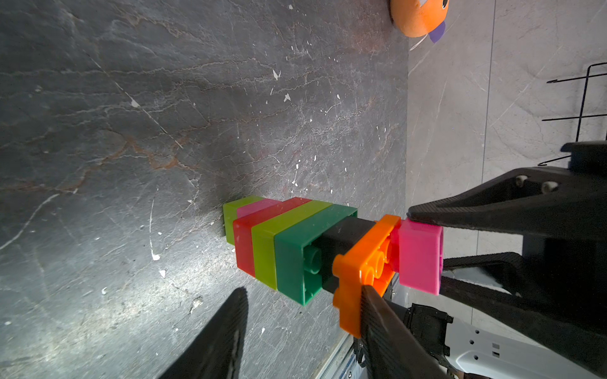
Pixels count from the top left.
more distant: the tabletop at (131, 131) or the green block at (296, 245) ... tabletop
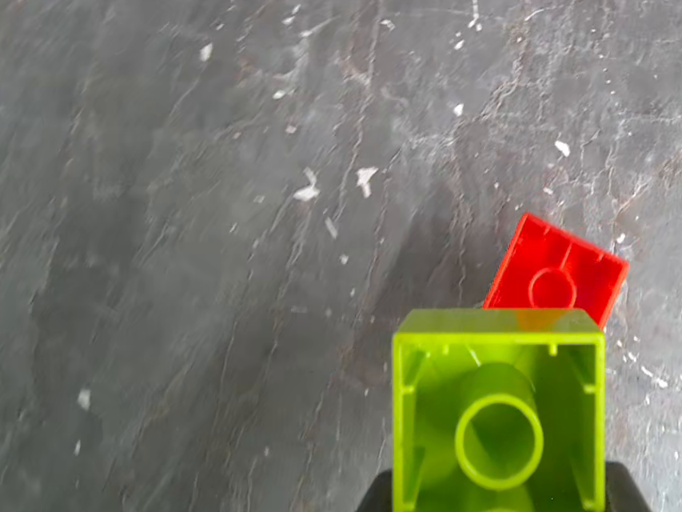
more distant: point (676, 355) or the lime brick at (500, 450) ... point (676, 355)
